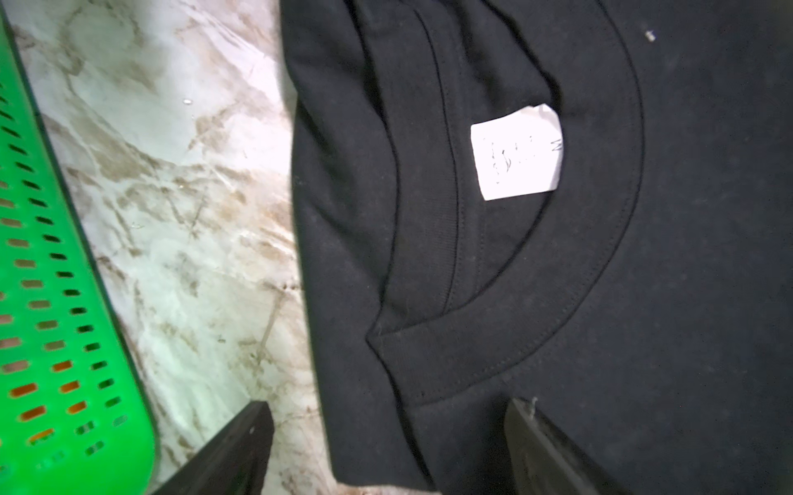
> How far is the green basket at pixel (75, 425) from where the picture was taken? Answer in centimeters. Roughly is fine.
10 cm
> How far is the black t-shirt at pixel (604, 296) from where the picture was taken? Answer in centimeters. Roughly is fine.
10 cm
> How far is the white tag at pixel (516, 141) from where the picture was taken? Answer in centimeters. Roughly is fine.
11 cm
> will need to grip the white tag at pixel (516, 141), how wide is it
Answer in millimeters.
32 mm
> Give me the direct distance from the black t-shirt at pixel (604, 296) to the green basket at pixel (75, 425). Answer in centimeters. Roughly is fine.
19 cm
